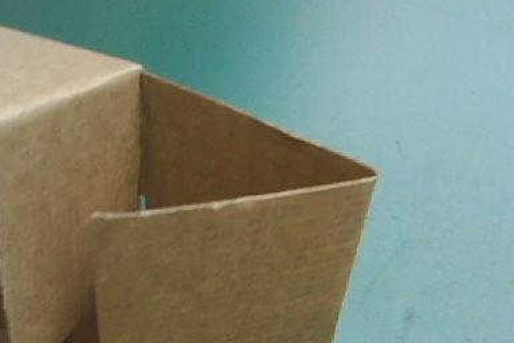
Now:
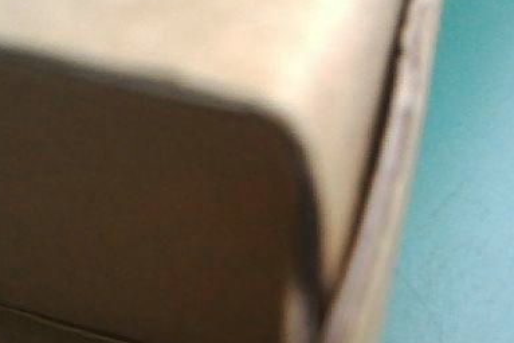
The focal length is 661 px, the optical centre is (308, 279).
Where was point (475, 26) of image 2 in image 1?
[171, 42]
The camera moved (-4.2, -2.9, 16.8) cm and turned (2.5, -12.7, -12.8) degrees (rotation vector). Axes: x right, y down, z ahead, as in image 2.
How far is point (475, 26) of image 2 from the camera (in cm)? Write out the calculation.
Same point in image 1: (171, 42)
Lens distortion: small
Without the rotation = (171, 42) rotated by (-2.5, 12.7, 12.8) degrees = (370, 69)
Shift in x = 370 - 475 = -105 px
Pixels from centre = 370 - 308 = 62 px
Depth = (focal length * move right - pixels from centre * move ahead) / shift = (661 * (-4.2) - 62 * 16.8) / (-105) = (-2776.2 - 1041.6) / (-105) = -3817.8 / (-105) = 36.4 cm
